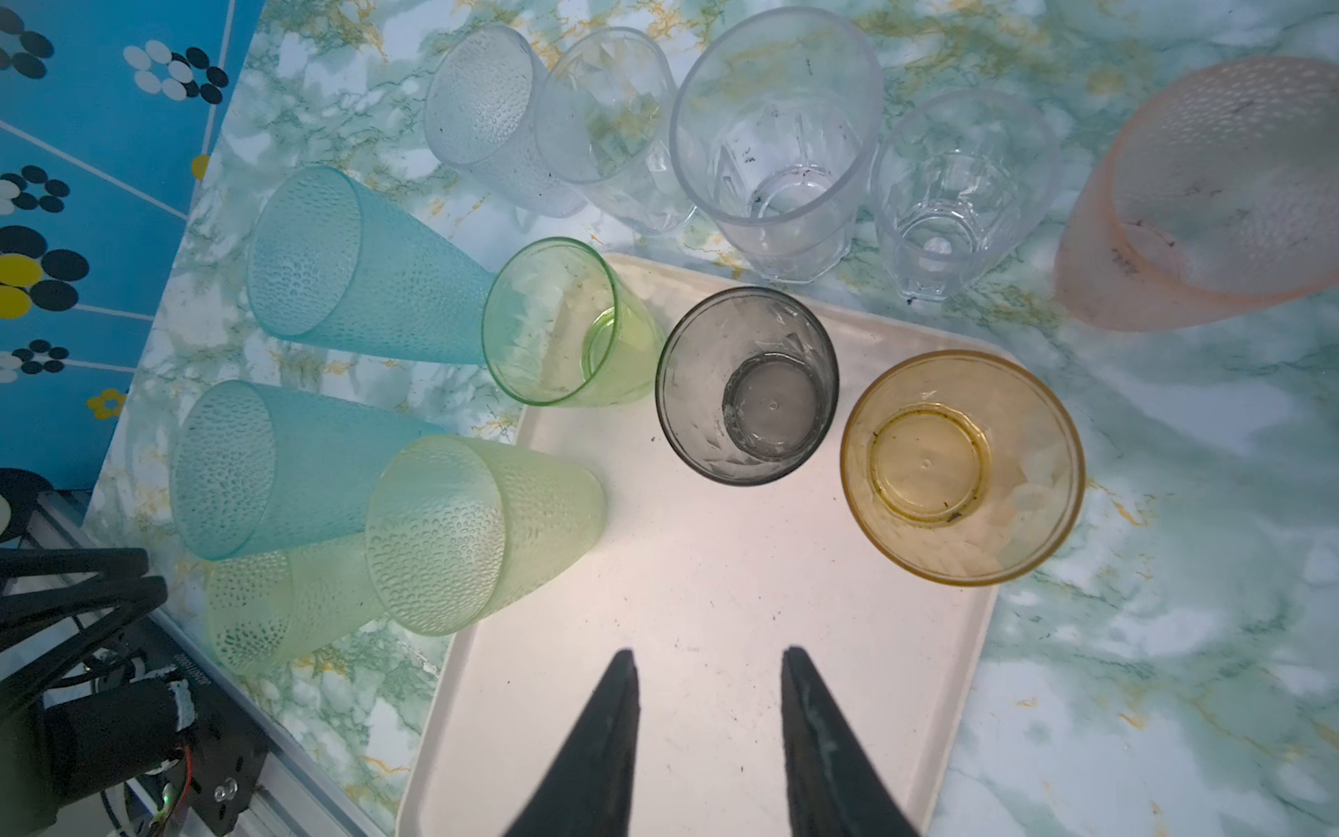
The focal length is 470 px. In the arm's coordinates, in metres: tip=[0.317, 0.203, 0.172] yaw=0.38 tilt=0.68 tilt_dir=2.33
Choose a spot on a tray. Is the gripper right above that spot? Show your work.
Tray: pixel (722, 573)
Where the gripper would land: (788, 557)
Offset right in the image ≈ -0.036 m
Offset up in the image ≈ -0.009 m
Image right, in the arm's axes = (cos(yaw), sin(yaw)) = (cos(0.38), sin(0.38)) = (0.929, 0.371)
Image up, in the arm's axes = (-sin(yaw), cos(yaw)) = (-0.371, 0.929)
Move = offset right · image right + offset up · image up = -0.036 · (0.929, 0.371) + (-0.009) · (-0.371, 0.929) = (-0.030, -0.022) m
New position = tip + move = (0.317, 0.203) + (-0.030, -0.022) = (0.287, 0.181) m
Length of the move = √((-0.030)² + (-0.022)²) = 0.037 m
Lined up (within 0.02 m)? 0.037 ≥ 0.02, so no
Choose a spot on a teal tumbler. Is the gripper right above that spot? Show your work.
Teal tumbler: pixel (356, 280)
Where the gripper would land: (788, 557)
Offset right in the image ≈ -0.176 m
Offset up in the image ≈ 0.120 m
Image right, in the arm's axes = (cos(yaw), sin(yaw)) = (cos(0.38), sin(0.38)) = (0.929, 0.371)
Image up, in the arm's axes = (-sin(yaw), cos(yaw)) = (-0.371, 0.929)
Move = offset right · image right + offset up · image up = -0.176 · (0.929, 0.371) + 0.120 · (-0.371, 0.929) = (-0.208, 0.046) m
New position = tip + move = (0.317, 0.203) + (-0.208, 0.046) = (0.109, 0.249) m
Length of the move = √((-0.208)² + 0.046²) = 0.213 m
Lined up (within 0.02 m)? 0.213 ≥ 0.02, so no
